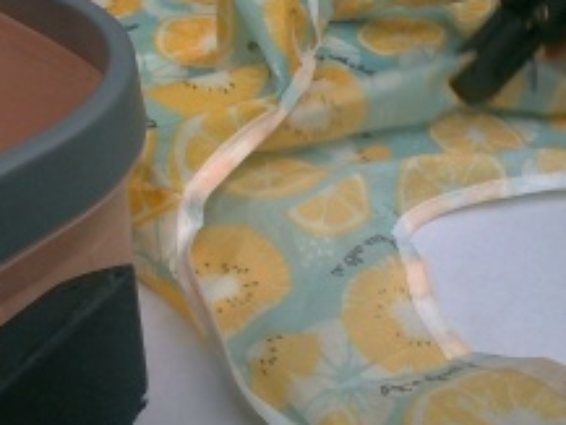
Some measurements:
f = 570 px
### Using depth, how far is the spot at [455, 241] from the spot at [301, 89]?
approx. 8.5 centimeters

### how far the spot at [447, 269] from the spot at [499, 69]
approx. 10.8 centimeters

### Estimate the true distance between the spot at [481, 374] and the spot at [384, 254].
approx. 5.7 centimeters

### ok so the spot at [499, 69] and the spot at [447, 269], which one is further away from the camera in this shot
the spot at [499, 69]

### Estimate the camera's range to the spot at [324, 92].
approx. 23.9 centimeters

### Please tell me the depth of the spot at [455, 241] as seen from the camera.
approx. 21.1 centimeters

